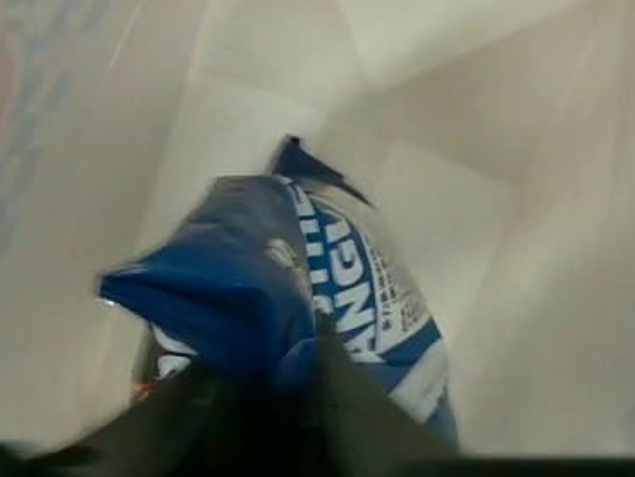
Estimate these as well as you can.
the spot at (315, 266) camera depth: 15.8cm
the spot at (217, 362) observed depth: 10.8cm
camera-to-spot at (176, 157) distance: 35.5cm
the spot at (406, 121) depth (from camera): 36.1cm
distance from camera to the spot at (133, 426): 8.4cm
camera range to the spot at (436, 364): 16.8cm
